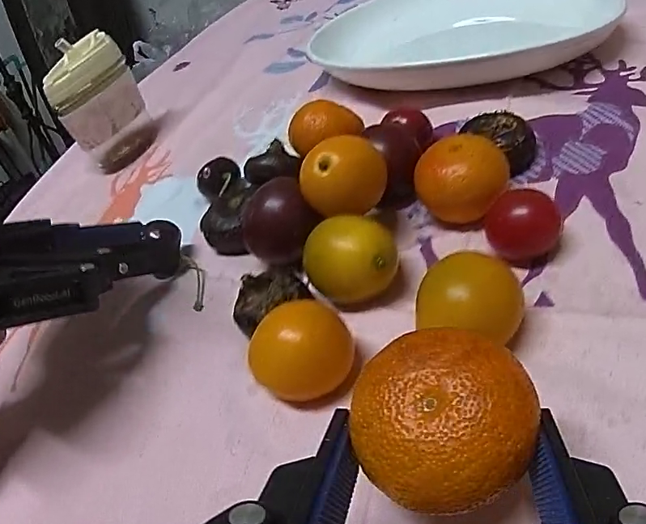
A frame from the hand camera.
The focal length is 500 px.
the mandarin @ [443, 420] or point [551, 149] nearer to camera the mandarin @ [443, 420]
point [469, 320] or point [524, 104] nearer to camera point [469, 320]
point [372, 440] or point [201, 468] nearer to camera point [372, 440]
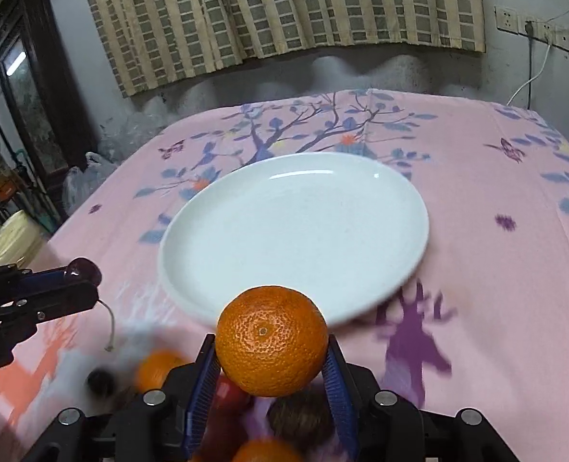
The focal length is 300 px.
the orange @ [272, 339] or point [265, 211] nearer to camera the orange @ [272, 339]
point [362, 27] or point [302, 270] nearer to camera point [302, 270]
point [277, 275] or point [493, 421] nearer to camera point [493, 421]
